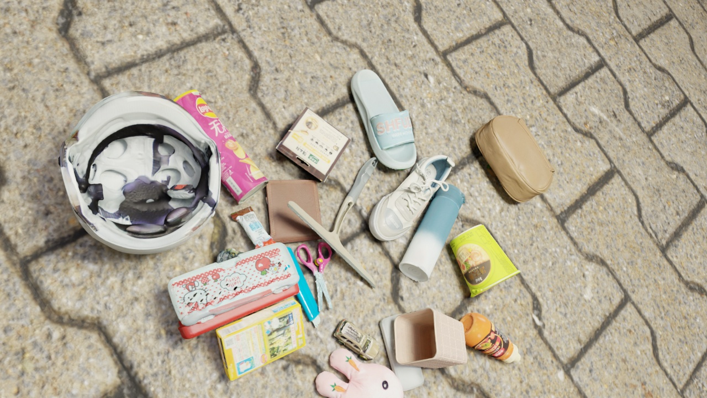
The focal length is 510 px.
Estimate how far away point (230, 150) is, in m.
0.879
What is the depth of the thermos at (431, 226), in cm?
104.3
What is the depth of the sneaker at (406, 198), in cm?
102.7
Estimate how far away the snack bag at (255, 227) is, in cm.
90.5
